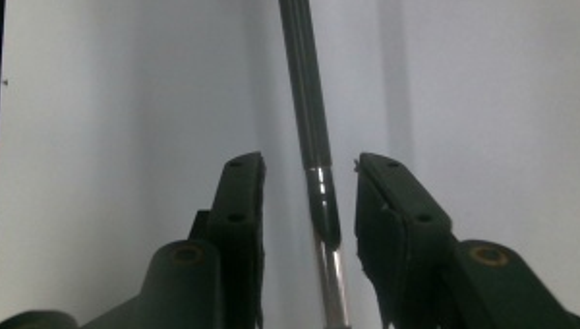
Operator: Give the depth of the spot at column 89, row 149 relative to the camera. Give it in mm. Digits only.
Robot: 159
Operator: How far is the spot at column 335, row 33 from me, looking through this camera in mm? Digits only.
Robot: 158
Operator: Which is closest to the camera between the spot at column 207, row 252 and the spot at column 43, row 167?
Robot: spot at column 207, row 252
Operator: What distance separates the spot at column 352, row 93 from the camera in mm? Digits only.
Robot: 156
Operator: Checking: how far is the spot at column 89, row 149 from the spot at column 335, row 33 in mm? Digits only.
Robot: 104
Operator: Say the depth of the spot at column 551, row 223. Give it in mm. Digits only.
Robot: 150
